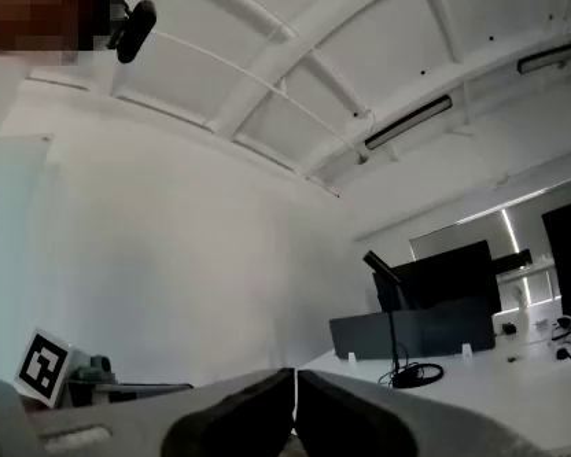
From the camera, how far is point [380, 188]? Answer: The camera is 390 cm from point [380, 188].
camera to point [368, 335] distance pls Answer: It's 94 cm away.
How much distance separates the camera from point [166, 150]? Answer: I'd say 208 cm.
